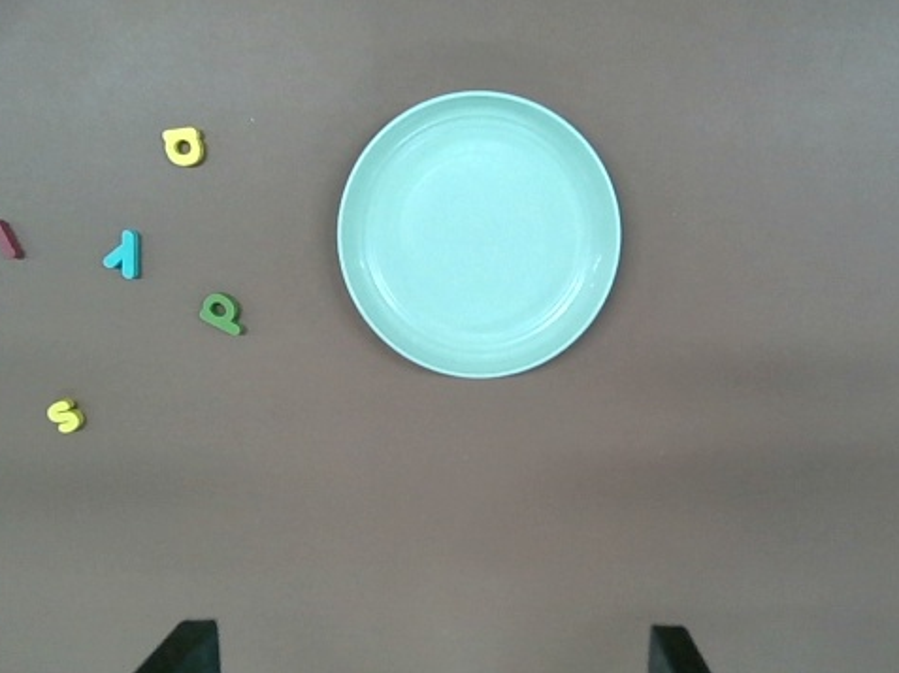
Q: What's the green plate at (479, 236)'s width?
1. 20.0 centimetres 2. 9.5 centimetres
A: 1. 20.0 centimetres
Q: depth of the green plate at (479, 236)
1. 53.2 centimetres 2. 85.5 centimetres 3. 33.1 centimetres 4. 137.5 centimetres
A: 1. 53.2 centimetres
